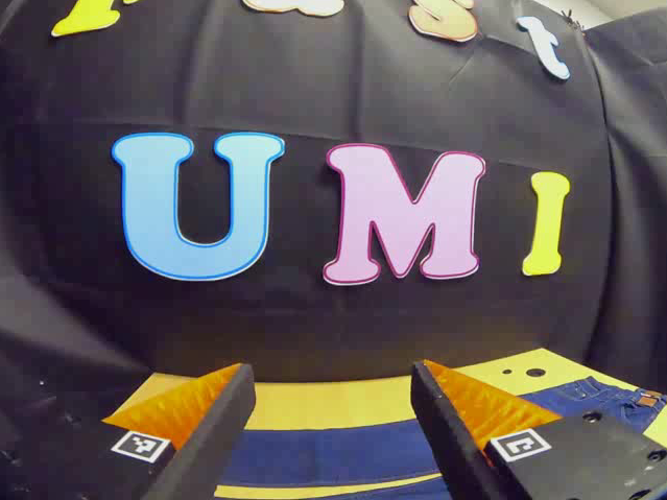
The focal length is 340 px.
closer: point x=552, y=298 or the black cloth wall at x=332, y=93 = The black cloth wall at x=332, y=93
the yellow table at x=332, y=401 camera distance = 60.7 centimeters
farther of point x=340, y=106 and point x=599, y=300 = Point x=599, y=300
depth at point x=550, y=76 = 58.6 centimeters
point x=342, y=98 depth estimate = 53.2 centimeters
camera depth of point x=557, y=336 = 75.8 centimeters
